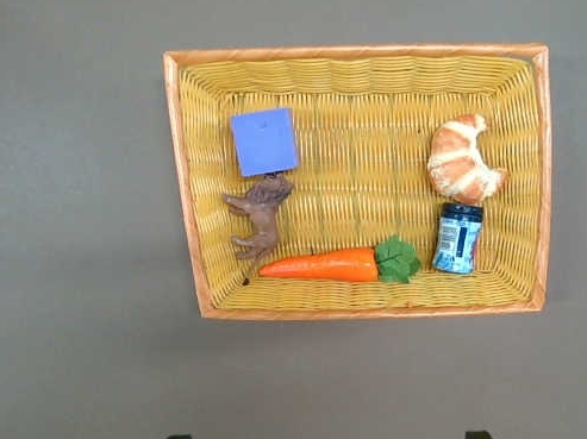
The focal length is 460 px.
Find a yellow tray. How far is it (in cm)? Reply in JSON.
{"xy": [368, 104], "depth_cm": 53.0}
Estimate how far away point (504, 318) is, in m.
0.59
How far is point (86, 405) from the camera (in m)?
0.60
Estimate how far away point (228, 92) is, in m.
0.51
